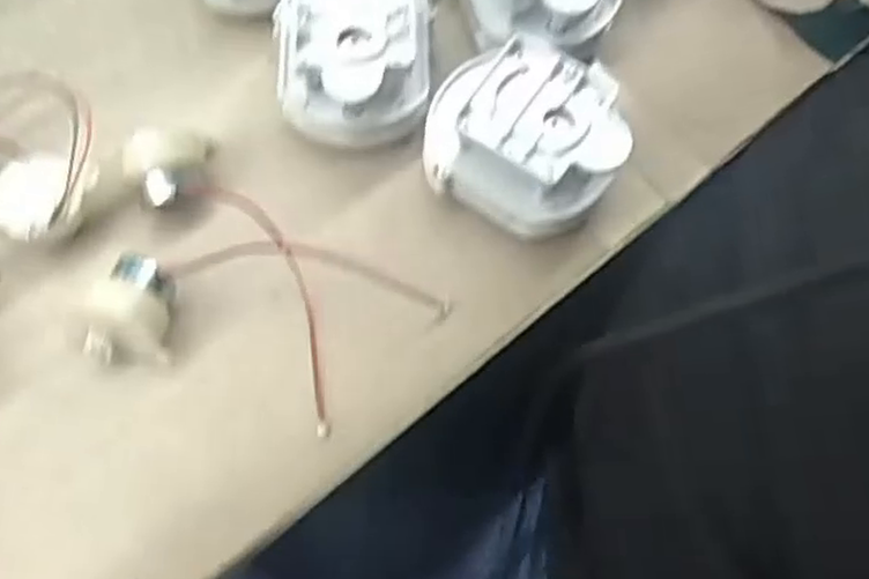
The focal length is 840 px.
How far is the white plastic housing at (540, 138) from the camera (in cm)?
31.2
